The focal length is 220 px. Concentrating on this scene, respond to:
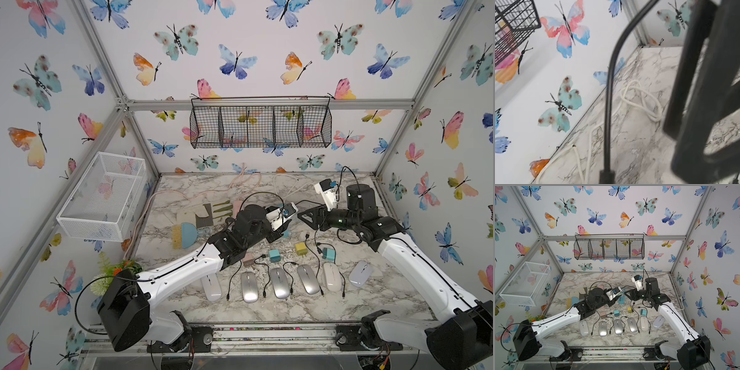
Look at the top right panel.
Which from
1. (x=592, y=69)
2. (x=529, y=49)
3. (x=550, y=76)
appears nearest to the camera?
(x=529, y=49)

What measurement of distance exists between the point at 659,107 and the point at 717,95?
45.6 centimetres

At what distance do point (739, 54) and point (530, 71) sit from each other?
54.2 cm

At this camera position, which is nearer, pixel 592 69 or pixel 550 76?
pixel 550 76

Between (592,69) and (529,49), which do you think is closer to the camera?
(529,49)

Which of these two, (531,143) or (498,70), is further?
(531,143)

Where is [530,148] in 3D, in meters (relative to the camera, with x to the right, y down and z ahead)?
(-0.221, 0.137, 0.557)

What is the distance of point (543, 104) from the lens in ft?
1.892

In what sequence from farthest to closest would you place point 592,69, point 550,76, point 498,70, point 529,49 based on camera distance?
point 592,69 > point 550,76 > point 529,49 > point 498,70

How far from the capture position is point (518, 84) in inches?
20.78

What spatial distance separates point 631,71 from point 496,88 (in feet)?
1.202

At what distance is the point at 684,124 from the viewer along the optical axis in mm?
77

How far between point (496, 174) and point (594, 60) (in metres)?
0.386

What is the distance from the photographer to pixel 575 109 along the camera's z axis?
25.57 inches

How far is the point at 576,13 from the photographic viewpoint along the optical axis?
2.067ft

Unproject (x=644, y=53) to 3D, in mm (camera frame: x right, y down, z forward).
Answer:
(88, -109, 727)

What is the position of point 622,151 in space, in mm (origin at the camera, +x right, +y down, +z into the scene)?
(12, 123, 477)

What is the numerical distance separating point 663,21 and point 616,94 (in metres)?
0.292

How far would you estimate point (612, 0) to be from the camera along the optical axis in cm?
72.2

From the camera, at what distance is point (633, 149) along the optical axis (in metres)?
0.466

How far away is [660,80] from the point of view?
0.599m

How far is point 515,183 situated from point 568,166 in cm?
14.5

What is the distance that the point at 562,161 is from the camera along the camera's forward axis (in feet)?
1.754
